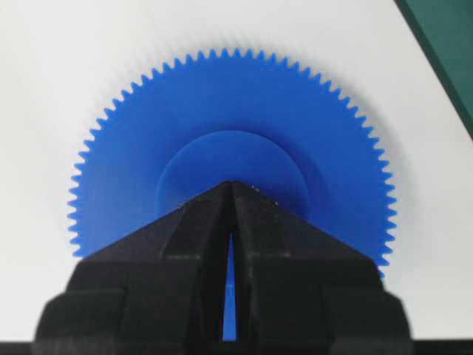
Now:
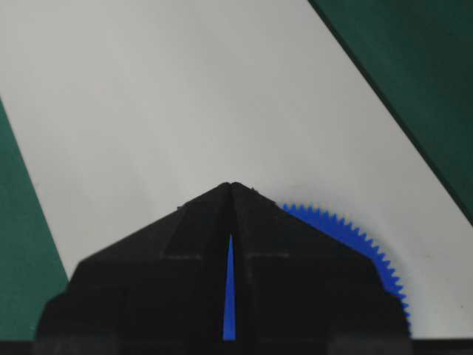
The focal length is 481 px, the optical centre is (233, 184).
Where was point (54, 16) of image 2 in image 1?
out of view
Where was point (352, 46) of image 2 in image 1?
out of view
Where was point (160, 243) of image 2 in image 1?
on the gripper
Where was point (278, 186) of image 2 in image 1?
hidden
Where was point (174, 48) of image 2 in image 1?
out of view
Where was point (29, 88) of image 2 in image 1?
out of view
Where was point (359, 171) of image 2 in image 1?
[405, 201]
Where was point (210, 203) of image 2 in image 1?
on the gripper
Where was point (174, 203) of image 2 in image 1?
hidden
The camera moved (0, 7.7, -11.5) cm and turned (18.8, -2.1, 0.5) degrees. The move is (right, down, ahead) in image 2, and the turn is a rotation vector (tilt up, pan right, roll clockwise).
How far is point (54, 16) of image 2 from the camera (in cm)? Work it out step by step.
Same point in image 1: out of view, so can't triangulate
Estimated depth ≈ 36.4 cm
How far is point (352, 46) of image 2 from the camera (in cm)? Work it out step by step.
Same point in image 1: out of view, so can't triangulate
Estimated depth ≈ 34.5 cm
